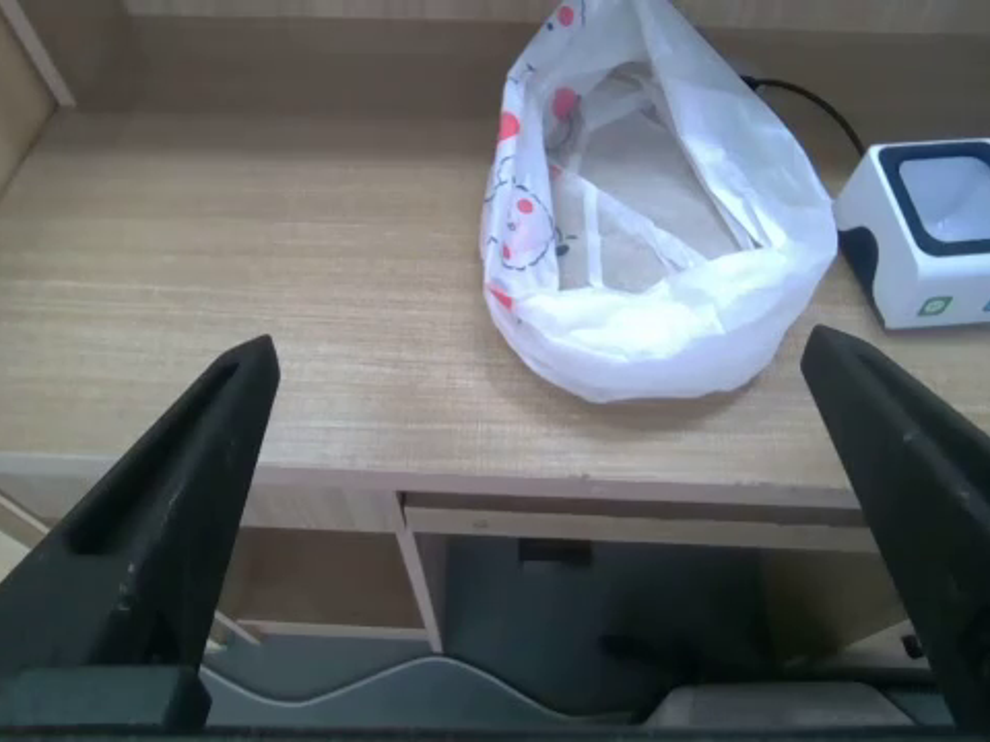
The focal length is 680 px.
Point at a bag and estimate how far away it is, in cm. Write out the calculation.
Pixel: (661, 229)
Endpoints: (506, 85), (766, 362)
Size in the image = sqrt((766 - 506)**2 + (362 - 85)**2) = 380 px
Real size ~ 25.4 cm
Distance from the camera = focal length * real size / size in the image = 680 * 25.4 / 380 = 45.5 cm
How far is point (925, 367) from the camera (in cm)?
43.5
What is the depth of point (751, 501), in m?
0.402
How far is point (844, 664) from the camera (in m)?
0.893
